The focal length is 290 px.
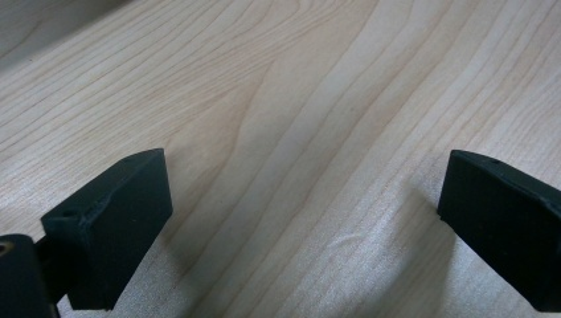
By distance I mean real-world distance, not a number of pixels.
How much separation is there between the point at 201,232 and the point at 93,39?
0.128 m

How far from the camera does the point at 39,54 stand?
0.158 meters

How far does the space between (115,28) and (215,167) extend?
0.346ft

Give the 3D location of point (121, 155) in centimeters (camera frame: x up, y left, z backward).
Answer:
(0.2, 7.8, -14.0)

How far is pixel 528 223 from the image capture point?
2.77 inches

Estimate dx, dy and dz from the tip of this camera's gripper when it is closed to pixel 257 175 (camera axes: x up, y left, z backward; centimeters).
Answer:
(0.0, 2.1, -2.3)

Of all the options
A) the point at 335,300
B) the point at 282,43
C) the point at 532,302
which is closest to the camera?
the point at 532,302

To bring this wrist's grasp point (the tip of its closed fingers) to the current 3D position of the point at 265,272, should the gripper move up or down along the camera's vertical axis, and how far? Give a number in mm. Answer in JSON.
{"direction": "down", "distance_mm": 41}

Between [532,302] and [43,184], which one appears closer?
[532,302]

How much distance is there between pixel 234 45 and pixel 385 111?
91mm

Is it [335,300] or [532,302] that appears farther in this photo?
[335,300]

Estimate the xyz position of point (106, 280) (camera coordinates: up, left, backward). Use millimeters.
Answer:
(-28, 41, -66)

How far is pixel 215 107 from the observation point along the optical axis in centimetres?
14.9

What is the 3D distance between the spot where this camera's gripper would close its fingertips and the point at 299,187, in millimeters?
22

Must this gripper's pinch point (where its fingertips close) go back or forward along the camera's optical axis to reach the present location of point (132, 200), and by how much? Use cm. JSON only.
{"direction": "back", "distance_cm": 3.8}

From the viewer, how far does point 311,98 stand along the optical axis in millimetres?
151

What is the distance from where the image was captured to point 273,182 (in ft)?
0.444

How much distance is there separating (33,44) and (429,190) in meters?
0.224

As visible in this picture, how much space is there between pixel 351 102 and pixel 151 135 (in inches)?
4.06

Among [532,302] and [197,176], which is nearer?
[532,302]

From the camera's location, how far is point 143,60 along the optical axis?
0.519ft

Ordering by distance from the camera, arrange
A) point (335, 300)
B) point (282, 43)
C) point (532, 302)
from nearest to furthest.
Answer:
point (532, 302) < point (335, 300) < point (282, 43)

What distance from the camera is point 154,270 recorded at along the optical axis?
102 millimetres

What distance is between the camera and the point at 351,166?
13.7cm

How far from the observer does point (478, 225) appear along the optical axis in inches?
3.41

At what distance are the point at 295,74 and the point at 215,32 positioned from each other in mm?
55

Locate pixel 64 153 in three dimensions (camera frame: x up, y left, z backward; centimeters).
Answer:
(0.3, 10.6, -14.0)
